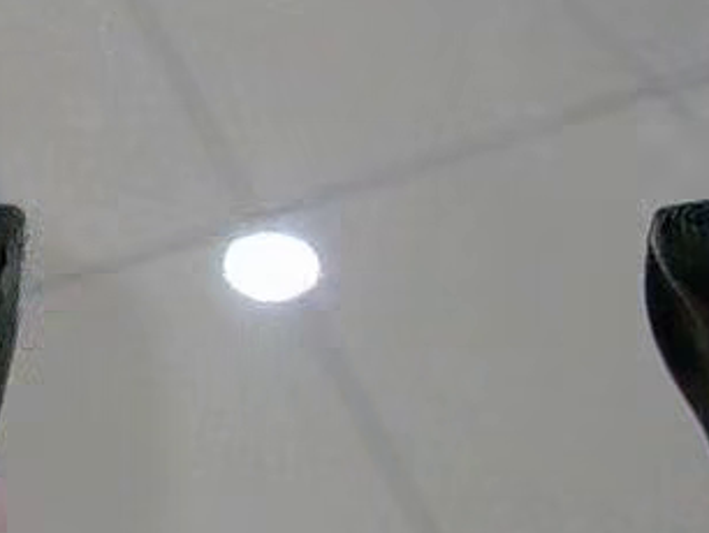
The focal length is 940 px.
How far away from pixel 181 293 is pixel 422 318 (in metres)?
0.242

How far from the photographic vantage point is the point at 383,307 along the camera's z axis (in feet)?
3.160

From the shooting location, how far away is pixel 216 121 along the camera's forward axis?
3.506 ft

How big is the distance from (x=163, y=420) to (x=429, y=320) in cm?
27.9

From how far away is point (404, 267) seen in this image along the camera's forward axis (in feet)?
3.255

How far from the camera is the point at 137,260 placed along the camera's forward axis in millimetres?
952

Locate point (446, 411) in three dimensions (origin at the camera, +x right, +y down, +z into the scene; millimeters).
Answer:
(82, 133, 916)

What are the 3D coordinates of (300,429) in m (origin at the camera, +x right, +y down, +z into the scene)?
(-0.053, 0.148, 0.884)

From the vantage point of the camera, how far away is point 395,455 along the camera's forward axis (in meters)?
0.887

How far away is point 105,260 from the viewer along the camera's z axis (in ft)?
3.103

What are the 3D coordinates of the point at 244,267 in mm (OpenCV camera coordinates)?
(-115, 1, 965)

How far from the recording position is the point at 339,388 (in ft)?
2.991

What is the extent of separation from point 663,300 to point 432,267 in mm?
893

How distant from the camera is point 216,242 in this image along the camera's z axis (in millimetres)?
977

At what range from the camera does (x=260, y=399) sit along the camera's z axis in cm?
89.5
